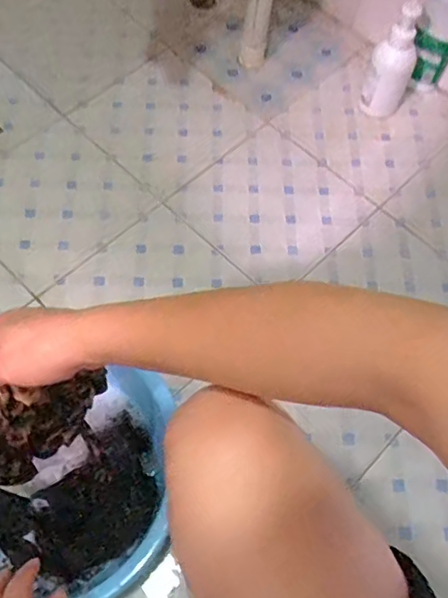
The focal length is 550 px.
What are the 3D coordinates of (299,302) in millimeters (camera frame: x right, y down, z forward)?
(45, 2, 330)

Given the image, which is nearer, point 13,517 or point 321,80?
point 13,517

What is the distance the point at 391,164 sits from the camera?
3.708 ft

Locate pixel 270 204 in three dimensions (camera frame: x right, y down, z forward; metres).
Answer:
(0.092, -0.186, 1.102)

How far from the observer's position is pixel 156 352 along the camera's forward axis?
15.27 inches

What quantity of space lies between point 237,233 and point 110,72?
52.7 cm

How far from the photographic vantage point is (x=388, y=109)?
3.912ft

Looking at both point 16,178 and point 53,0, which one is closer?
point 16,178

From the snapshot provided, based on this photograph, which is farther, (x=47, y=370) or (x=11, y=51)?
(x=11, y=51)

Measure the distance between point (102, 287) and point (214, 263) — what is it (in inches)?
8.11

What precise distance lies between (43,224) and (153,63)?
0.506m

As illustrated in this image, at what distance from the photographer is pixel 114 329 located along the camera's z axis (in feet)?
1.318

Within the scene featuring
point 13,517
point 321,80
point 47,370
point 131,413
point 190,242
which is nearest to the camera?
point 47,370

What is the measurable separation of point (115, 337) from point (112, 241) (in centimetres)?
66.7

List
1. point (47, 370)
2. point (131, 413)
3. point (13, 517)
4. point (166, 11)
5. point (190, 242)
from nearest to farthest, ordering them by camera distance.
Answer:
point (47, 370)
point (13, 517)
point (131, 413)
point (190, 242)
point (166, 11)

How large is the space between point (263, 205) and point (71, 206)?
37.2cm

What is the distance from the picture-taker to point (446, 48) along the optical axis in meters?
1.199

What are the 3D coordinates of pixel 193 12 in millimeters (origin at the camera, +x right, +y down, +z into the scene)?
(-72, -681, 1351)

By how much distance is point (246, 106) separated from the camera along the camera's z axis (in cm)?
120.7

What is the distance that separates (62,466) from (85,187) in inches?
21.62

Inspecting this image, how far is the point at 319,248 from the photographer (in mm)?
1056

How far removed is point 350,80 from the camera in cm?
121.2

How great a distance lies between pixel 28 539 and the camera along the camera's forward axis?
693mm
